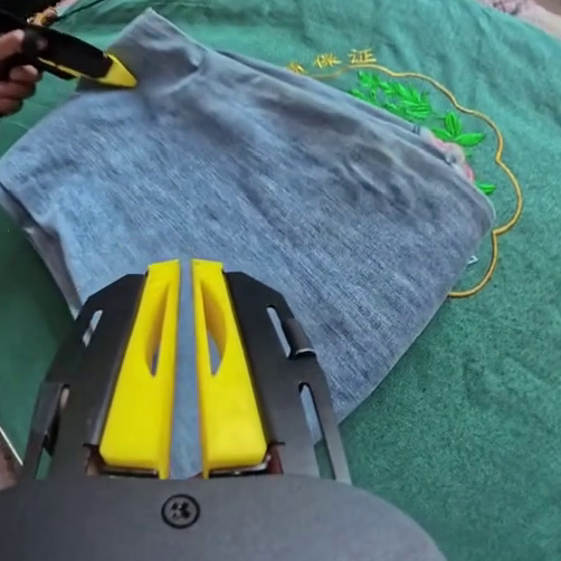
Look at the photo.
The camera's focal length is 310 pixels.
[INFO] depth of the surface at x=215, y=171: 24.0 cm
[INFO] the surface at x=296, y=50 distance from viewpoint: 32.1 cm
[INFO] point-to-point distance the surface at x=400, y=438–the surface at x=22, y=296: 36.3 cm
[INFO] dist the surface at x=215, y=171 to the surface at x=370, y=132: 12.2 cm
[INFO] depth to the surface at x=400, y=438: 19.4 cm
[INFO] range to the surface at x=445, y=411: 19.4 cm
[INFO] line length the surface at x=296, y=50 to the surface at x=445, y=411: 38.5 cm
